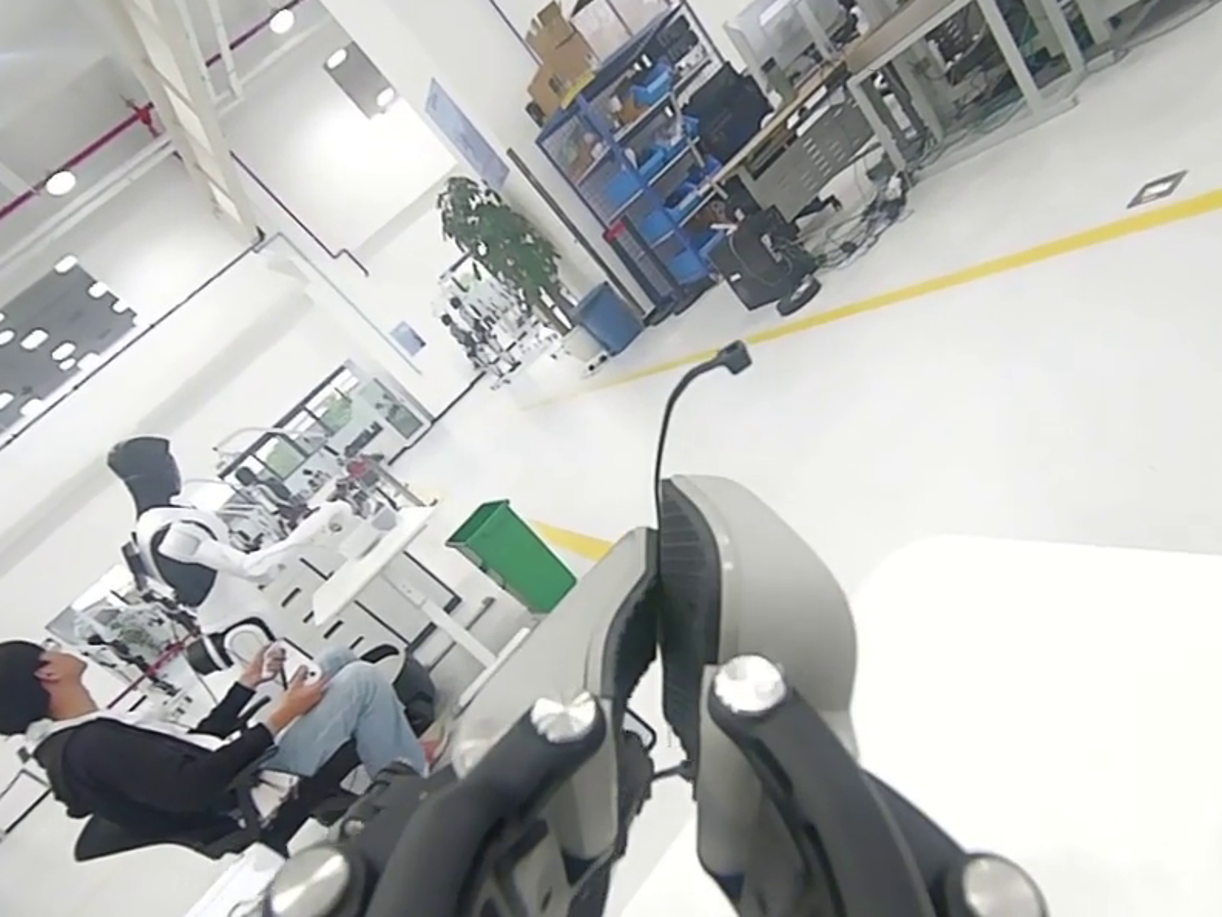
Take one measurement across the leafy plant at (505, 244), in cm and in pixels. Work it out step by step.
Physical size ≈ 128.1 cm
Edge pixels: (442, 190), (566, 297)
Apparent size = √((566 - 442)² + (297 - 190)²) = 164 px
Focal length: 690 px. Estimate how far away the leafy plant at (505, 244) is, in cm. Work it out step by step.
Depth = focal length · physical size / apparent size = 690 · 128.1 / 164 = 539.0 cm
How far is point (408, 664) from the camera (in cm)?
279.6
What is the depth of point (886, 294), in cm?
278.9
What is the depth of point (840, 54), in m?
3.525
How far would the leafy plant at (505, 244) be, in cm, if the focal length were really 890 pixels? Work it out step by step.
Depth = focal length · physical size / apparent size = 890 · 128.1 / 164 = 695.2 cm
